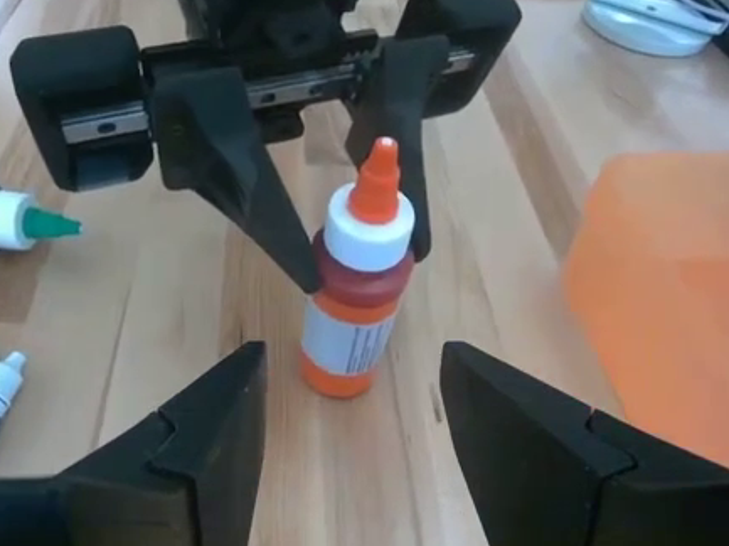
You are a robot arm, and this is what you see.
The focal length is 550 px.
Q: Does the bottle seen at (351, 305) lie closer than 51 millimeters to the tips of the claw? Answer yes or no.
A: No
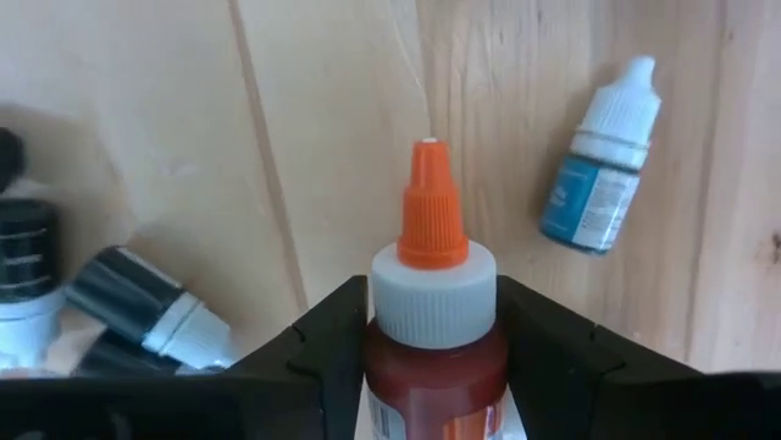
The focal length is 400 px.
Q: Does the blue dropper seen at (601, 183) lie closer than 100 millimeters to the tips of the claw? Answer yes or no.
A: Yes
